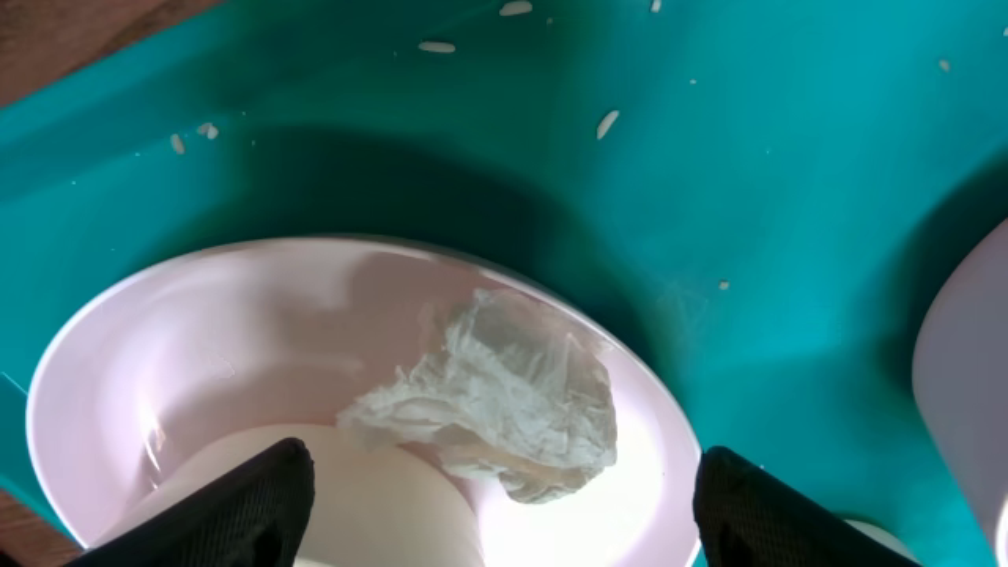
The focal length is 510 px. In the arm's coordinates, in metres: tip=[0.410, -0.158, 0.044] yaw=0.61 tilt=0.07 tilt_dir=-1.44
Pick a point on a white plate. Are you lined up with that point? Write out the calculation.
White plate: pixel (254, 331)
Spot straight below the gripper: (504, 395)
Offset right in the image ≈ -0.065 m
Offset up in the image ≈ 0.001 m
Image right, in the arm's axes = (cos(yaw), sin(yaw)) = (cos(0.61), sin(0.61)) = (0.820, 0.573)
Image up, in the arm's axes = (-sin(yaw), cos(yaw)) = (-0.573, 0.820)
Move = offset right * image right + offset up * image up = -0.065 * (0.820, 0.573) + 0.001 * (-0.573, 0.820) = (-0.054, -0.036) m
Target = tip + move = (0.410, -0.158) + (-0.054, -0.036) = (0.356, -0.194) m
Distance to move = sqrt((-0.054)^2 + (-0.036)^2) = 0.065 m
Lined up (within 0.02 m)? 0.065 >= 0.02, so no
